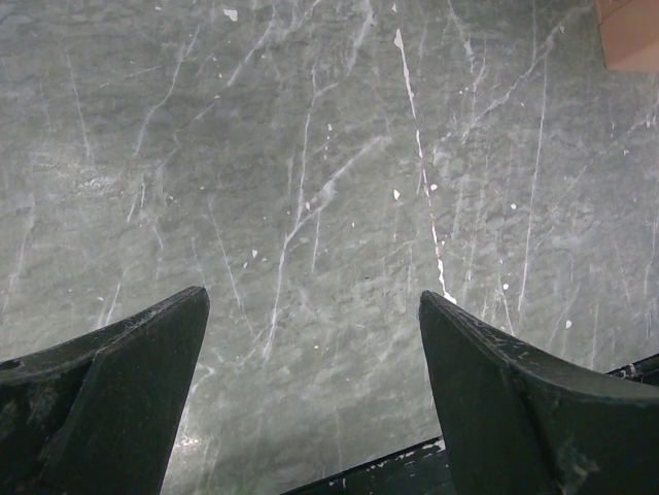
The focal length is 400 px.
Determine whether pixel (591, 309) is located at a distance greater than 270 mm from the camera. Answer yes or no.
Yes.
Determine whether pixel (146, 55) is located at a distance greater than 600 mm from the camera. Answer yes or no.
No.
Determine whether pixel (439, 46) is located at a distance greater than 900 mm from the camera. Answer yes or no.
No.
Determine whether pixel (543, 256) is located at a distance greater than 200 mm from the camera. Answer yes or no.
Yes.
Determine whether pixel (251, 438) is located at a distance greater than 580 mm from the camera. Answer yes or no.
No.
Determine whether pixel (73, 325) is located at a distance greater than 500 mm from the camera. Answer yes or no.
No.
